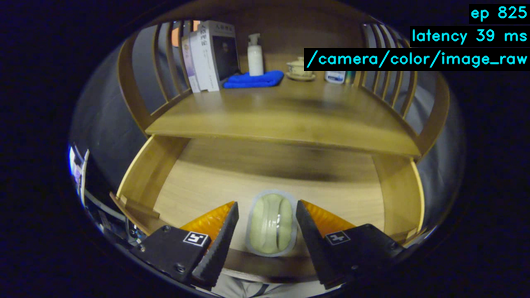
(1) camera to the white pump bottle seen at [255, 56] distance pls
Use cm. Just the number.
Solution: 28.6
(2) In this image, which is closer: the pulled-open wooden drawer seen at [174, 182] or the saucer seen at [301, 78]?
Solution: pulled-open wooden drawer
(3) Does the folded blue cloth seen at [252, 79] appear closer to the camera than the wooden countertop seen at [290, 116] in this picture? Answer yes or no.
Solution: No.
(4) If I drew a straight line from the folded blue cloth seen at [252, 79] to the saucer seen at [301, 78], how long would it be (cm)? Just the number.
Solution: 13.1
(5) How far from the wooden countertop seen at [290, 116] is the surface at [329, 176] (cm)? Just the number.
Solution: 16.3
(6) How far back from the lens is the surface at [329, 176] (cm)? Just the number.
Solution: 24.6
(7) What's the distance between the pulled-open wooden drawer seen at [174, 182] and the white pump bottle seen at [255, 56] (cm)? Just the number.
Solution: 44.4
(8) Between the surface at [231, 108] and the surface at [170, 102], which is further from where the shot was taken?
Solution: surface at [170, 102]
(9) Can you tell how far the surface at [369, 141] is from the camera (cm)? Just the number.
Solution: 14.1
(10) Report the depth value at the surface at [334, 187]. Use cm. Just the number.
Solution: 22.7
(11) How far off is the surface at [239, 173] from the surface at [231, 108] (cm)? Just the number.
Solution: 14.6
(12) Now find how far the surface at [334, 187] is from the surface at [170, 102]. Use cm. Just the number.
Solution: 43.6
